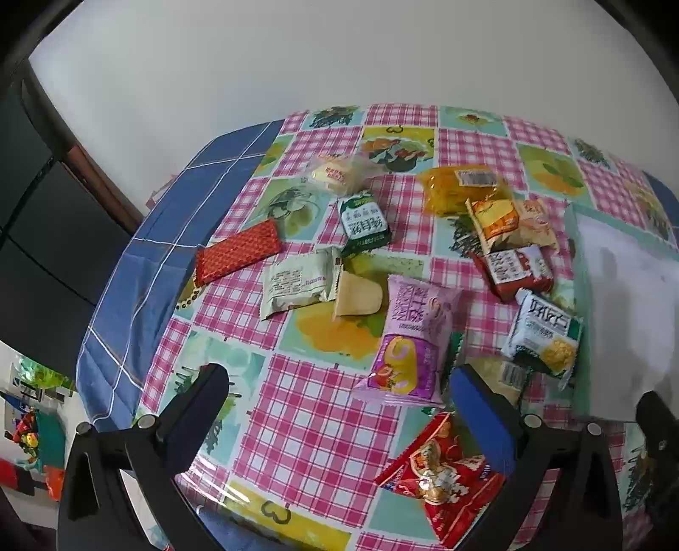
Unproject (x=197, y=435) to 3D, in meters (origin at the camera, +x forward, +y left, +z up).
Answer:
(0.071, 0.048, -0.050)

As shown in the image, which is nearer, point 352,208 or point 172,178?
point 352,208

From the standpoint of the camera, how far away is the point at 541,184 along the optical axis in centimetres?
24.3

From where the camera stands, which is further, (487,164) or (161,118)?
(161,118)

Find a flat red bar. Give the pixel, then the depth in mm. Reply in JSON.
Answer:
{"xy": [237, 252], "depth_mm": 292}

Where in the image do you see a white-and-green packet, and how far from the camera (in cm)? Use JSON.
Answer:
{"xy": [543, 330], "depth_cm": 15.5}

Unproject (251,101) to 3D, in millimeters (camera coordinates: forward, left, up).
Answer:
(458, 200, 438)

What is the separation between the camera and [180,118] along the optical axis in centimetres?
52.4

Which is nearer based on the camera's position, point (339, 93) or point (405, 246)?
point (405, 246)

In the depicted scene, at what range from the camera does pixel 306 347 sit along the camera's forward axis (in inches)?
8.90

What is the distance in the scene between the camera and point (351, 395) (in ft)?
0.640

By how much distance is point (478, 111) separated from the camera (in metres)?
0.329

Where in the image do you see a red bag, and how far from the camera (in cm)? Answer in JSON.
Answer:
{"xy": [450, 474], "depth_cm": 11.7}

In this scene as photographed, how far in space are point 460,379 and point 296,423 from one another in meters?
0.146

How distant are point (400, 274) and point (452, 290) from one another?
0.192 ft

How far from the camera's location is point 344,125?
38.1cm

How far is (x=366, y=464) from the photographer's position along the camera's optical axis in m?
0.162

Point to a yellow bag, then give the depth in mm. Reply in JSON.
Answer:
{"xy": [462, 186], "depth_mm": 224}

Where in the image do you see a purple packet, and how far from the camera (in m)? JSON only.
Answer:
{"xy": [409, 339], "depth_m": 0.171}

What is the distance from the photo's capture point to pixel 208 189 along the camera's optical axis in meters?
0.420

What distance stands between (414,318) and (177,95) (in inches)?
31.30

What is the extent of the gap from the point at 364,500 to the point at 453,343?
13.8 centimetres
